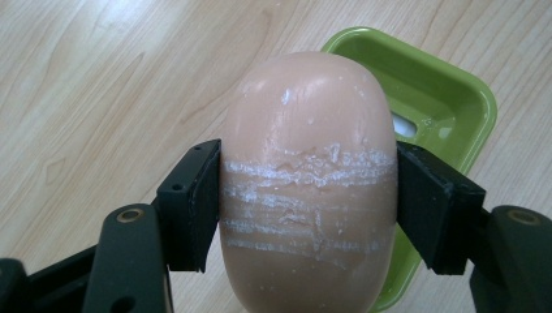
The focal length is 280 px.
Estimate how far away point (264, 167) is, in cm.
7.3
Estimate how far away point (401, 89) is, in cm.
16.6
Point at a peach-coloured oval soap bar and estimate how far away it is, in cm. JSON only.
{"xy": [309, 170], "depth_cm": 7.2}
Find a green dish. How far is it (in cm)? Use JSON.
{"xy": [439, 98], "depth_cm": 15.6}
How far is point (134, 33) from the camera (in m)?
0.205
